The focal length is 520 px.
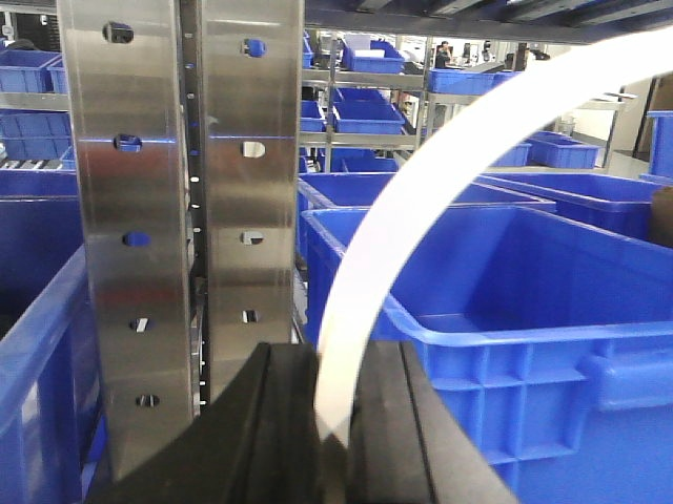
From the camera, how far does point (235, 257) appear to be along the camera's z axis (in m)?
0.277

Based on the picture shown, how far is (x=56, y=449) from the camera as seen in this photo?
0.931 feet

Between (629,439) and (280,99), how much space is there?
0.981ft

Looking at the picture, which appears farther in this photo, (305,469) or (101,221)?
(101,221)

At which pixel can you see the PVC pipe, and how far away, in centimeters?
(421, 200), 9.3 centimeters

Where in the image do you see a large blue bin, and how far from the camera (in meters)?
(505, 303), 0.727 meters

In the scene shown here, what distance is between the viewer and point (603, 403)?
0.997ft

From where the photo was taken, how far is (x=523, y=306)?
69.4cm

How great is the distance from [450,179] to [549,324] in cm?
62.3

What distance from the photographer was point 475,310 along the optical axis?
2.449ft

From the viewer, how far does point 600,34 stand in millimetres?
1036

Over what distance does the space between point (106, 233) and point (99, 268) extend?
19mm

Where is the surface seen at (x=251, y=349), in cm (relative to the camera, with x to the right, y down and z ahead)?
(-4.2, 6.9, 29.6)

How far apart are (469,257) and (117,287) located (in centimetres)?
56.4

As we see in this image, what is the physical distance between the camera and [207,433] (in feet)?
0.266

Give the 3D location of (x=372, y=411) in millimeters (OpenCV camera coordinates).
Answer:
(8, 31, 87)

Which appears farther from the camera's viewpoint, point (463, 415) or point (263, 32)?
point (463, 415)

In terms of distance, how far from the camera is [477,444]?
0.309m
